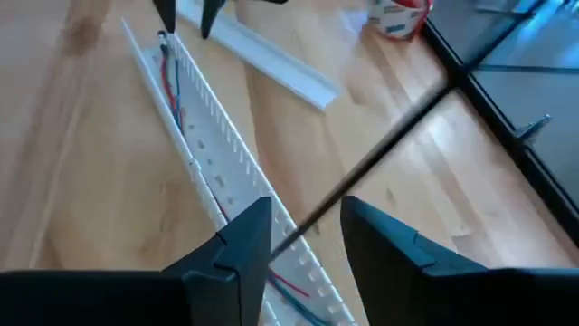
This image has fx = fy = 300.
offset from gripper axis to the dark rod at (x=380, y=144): Right 9.9 cm / down 4.9 cm.
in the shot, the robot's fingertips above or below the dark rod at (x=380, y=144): Below.
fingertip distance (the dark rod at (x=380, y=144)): 26.9 cm.
